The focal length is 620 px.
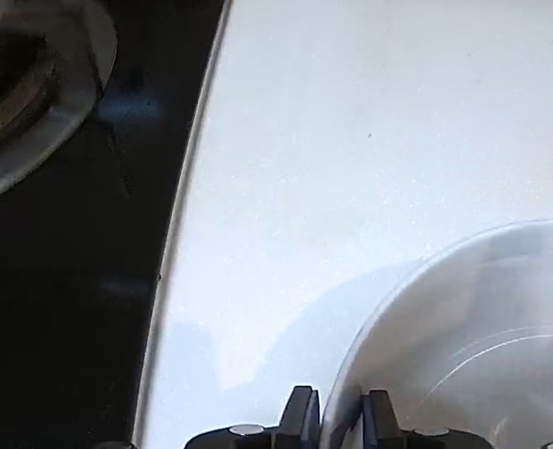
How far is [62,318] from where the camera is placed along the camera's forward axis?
0.776 ft

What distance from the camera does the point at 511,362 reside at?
0.632 feet

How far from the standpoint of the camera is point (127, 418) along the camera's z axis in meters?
0.212

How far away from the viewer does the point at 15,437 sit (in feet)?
0.678

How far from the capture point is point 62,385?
0.219m

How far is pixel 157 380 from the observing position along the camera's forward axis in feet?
0.745

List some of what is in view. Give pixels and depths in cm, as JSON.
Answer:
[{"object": "counter", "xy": [468, 68], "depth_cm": 33.5}, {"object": "bowl", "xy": [542, 333], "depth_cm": 19.1}]

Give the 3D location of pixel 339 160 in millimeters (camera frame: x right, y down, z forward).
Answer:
(30, -30, 292)

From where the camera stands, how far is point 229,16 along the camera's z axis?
0.362 metres

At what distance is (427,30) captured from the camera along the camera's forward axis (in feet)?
1.166

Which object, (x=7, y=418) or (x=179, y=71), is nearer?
(x=7, y=418)

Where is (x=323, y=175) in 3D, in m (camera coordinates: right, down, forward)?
(0.021, -0.023, 0.286)

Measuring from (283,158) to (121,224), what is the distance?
82 mm

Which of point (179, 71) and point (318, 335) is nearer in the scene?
point (318, 335)

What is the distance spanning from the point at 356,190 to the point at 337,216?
18mm

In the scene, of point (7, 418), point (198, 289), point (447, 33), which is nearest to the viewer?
point (7, 418)

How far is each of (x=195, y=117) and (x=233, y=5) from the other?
0.106m

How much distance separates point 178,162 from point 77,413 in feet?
0.408
